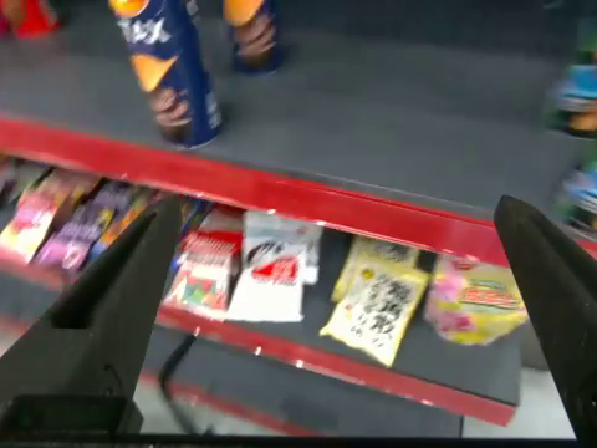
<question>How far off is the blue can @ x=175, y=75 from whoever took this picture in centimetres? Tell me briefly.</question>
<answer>Measured from the camera, the blue can @ x=175, y=75 is 34.7 centimetres away.</answer>
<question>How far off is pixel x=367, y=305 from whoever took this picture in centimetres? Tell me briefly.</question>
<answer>Measured from the camera, pixel x=367, y=305 is 71.5 centimetres away.</answer>
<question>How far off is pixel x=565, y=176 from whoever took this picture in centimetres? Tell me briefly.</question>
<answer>Measured from the camera, pixel x=565, y=176 is 36.4 centimetres away.</answer>
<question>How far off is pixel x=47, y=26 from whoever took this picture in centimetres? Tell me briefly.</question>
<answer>Measured from the camera, pixel x=47, y=26 is 61.4 centimetres away.</answer>
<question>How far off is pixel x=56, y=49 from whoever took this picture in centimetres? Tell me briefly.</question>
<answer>Measured from the camera, pixel x=56, y=49 is 59.1 centimetres away.</answer>
